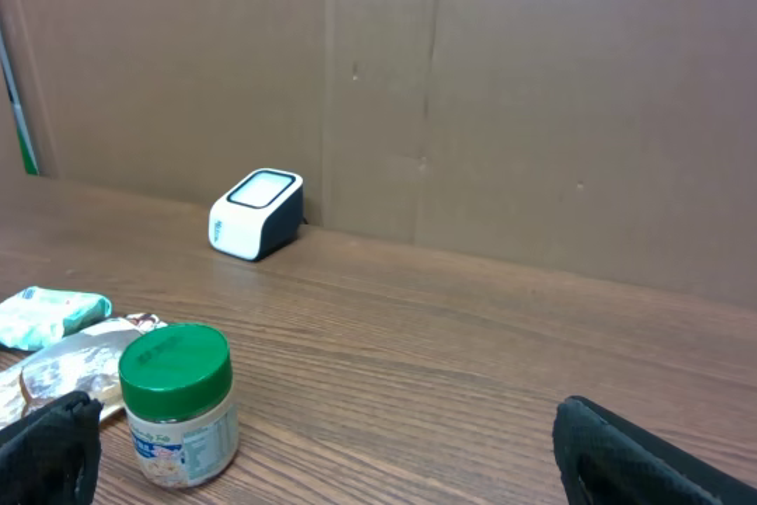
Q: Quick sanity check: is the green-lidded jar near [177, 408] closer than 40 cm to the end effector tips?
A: Yes
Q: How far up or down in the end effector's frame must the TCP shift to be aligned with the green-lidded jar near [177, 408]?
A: Down: 11.7 cm
